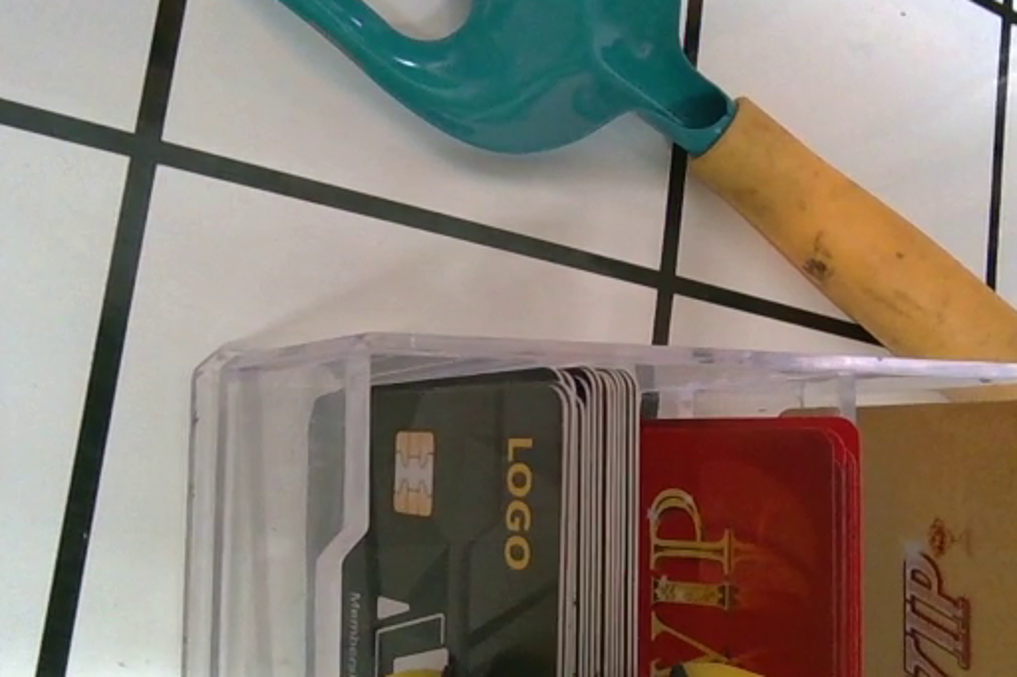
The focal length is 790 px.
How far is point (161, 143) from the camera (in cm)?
12.7
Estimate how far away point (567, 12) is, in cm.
14.9
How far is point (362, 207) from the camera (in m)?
0.14
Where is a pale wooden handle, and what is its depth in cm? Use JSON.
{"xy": [872, 263], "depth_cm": 16.3}
